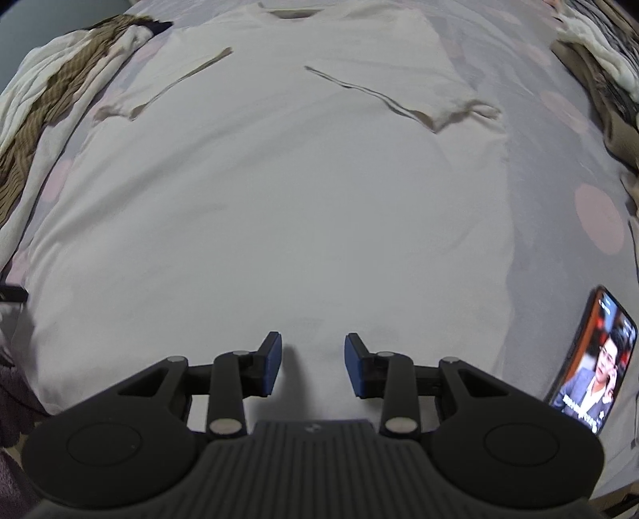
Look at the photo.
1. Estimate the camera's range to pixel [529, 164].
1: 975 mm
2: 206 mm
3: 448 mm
2
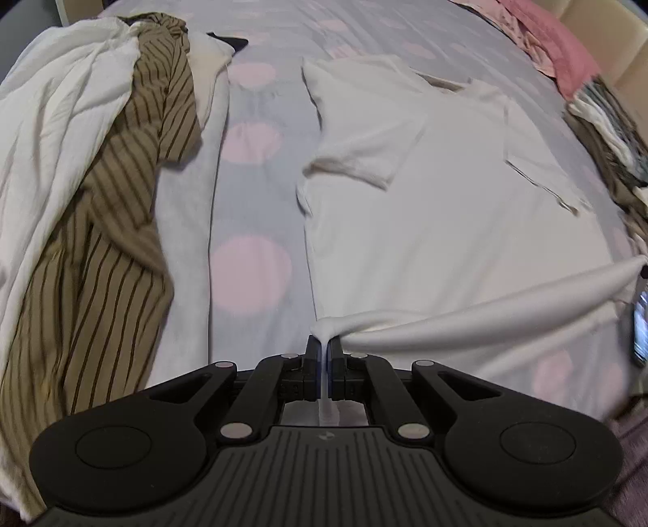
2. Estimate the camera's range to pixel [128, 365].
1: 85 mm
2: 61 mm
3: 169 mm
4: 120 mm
3
